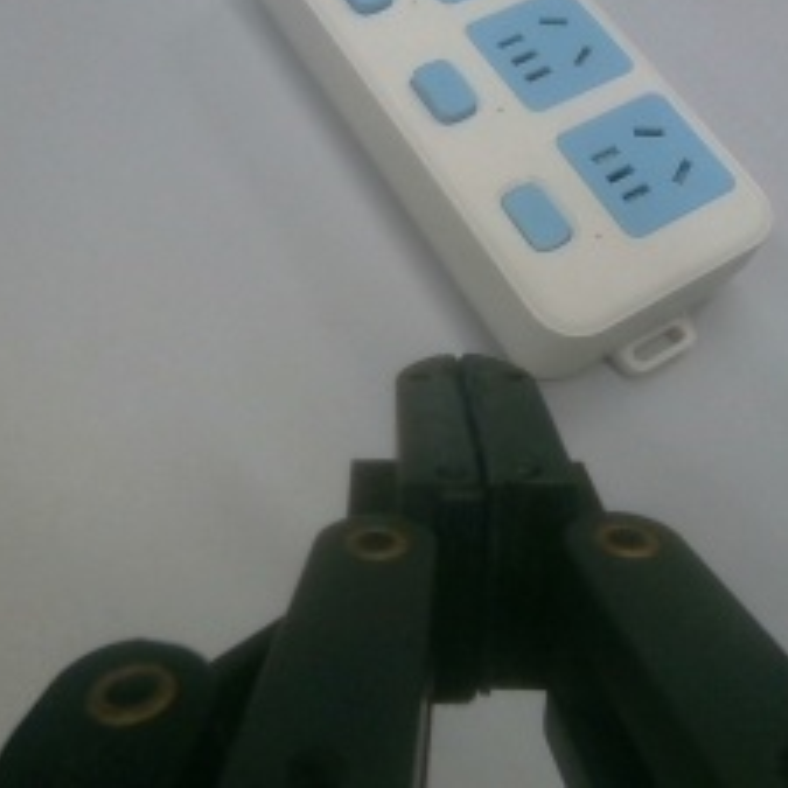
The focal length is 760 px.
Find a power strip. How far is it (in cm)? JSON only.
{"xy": [586, 204], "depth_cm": 18.3}
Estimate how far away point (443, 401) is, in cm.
10.5
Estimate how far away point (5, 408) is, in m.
0.19
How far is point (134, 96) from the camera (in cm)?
22.5
